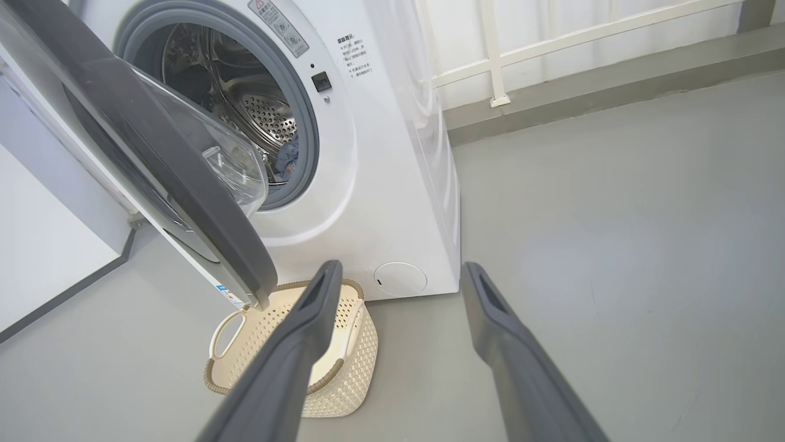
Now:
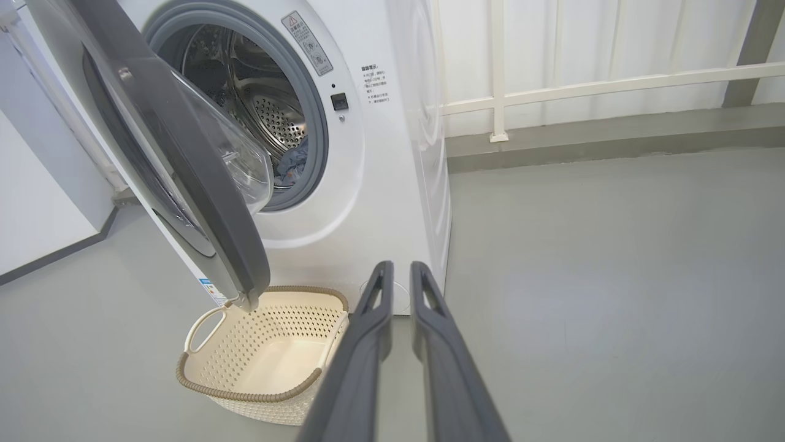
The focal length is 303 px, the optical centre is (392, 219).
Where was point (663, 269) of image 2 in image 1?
[692, 213]
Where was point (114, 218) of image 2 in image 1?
[133, 240]
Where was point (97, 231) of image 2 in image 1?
[118, 254]
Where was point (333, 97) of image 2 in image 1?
[314, 78]
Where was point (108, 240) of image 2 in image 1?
[130, 262]
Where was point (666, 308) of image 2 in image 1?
[700, 253]
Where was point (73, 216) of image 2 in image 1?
[92, 242]
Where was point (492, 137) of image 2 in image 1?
[492, 102]
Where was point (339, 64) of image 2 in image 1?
[314, 40]
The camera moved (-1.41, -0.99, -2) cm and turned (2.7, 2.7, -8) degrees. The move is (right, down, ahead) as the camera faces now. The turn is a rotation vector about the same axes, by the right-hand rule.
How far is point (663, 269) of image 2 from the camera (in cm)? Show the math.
Same point in image 1: (692, 213)
Lens distortion: too large to triangulate
Depth by eye ~ 60.8 cm
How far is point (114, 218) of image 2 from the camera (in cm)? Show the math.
Same point in image 1: (133, 240)
Lens distortion: too large to triangulate
Depth by eye ~ 135.2 cm
